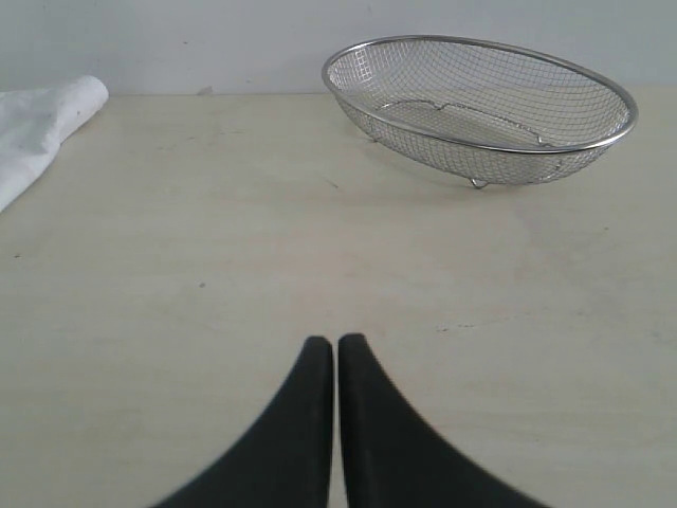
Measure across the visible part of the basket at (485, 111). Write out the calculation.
Real size ~ 28.3 cm
Edge pixels: (324, 80), (615, 142)
Apparent size = sqrt((615 - 324)**2 + (142 - 80)**2) = 298 px
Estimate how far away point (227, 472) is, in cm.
6.8
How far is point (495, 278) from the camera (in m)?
0.386
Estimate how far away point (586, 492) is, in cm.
26.0
